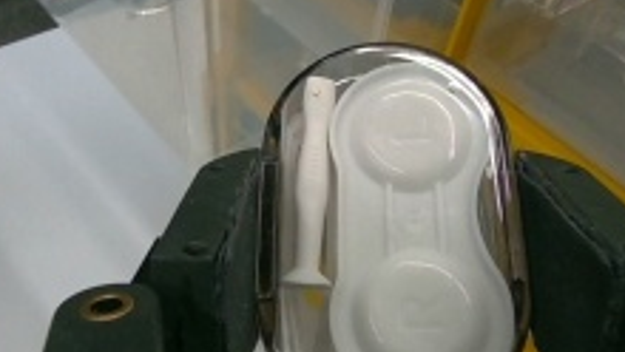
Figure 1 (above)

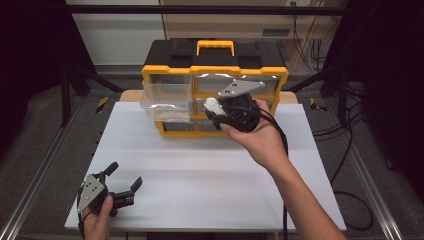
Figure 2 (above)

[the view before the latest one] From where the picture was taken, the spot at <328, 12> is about 18 cm away.
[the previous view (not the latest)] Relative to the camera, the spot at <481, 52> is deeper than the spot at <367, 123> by 13 cm.
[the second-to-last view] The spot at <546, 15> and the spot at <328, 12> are 7 cm apart.
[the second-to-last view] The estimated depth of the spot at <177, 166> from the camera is 45 cm.
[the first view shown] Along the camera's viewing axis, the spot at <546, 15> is 19 cm out.
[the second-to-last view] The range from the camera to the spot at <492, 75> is 21 cm.
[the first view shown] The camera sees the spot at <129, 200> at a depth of 43 cm.
